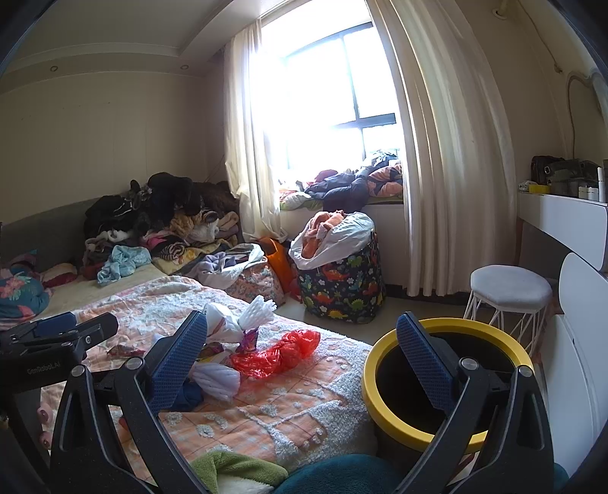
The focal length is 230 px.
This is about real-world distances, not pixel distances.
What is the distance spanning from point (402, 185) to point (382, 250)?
0.436 meters

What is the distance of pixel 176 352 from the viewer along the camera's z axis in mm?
81

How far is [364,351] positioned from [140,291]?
0.831 metres

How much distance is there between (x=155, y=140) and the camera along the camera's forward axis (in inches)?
80.57

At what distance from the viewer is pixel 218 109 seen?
2.246 meters

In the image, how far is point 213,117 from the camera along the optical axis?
7.626 ft

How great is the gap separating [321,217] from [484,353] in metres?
1.127

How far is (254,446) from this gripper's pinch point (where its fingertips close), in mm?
211

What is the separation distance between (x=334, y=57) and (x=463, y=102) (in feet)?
6.002

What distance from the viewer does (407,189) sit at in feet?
3.774

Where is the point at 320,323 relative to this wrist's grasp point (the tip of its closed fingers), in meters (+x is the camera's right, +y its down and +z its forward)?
(0.108, 0.411, 1.224)

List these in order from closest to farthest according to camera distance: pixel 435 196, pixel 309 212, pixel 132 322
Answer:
pixel 132 322, pixel 435 196, pixel 309 212

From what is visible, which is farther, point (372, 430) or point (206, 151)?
point (206, 151)

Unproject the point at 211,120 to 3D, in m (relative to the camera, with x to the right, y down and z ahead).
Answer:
(-1.100, -1.555, 2.360)

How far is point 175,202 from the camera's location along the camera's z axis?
1.632m

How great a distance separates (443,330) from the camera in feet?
1.152

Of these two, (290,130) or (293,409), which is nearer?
(293,409)

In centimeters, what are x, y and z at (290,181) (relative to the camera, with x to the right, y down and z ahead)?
(-12.7, -68.1, 226.6)

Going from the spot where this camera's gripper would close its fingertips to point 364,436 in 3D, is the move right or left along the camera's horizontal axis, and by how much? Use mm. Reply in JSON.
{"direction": "right", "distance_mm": 84}

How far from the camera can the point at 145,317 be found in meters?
0.530

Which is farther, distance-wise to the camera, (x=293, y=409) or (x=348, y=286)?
(x=348, y=286)

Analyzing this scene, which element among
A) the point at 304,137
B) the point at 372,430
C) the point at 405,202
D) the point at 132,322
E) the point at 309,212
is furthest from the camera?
the point at 304,137

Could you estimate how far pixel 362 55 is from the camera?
1756 mm

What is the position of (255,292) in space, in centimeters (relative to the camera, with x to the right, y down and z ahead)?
(-30.8, 28.2, 149.8)

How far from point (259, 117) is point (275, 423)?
2009mm

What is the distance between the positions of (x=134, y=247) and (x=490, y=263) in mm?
2203

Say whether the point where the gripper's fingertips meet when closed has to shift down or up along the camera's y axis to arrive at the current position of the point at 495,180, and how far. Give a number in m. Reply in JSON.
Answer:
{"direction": "up", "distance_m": 0.389}
